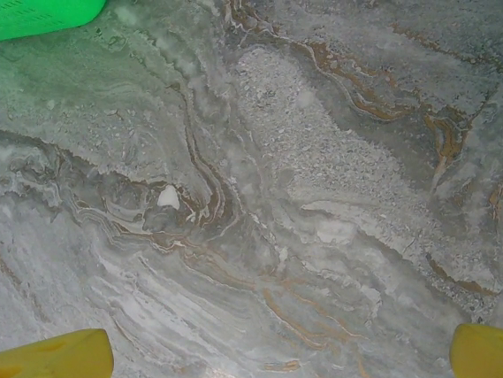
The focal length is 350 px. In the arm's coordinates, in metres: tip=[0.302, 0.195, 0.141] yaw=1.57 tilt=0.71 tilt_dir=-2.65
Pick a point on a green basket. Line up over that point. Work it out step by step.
Green basket: pixel (18, 18)
Where the gripper would land: (360, 303)
Offset right in the picture ≈ -0.266 m
Offset up in the picture ≈ 0.238 m
Picture right, in the arm's axes = (cos(yaw), sin(yaw)) = (cos(1.57), sin(1.57)) = (0.001, 1.000)
Picture up, in the arm's axes = (-sin(yaw), cos(yaw)) = (-1.000, 0.001)
Move = offset right × picture right + offset up × picture up = -0.266 × (0.001, 1.000) + 0.238 × (-1.000, 0.001) = (-0.238, -0.266) m
New position = tip + move = (0.302, 0.195) + (-0.238, -0.266) = (0.064, -0.071) m
Length of the move = √((-0.238)² + (-0.266)²) = 0.357 m
Lined up before the move (within 0.02 m)? 0.357 ≥ 0.02, so no
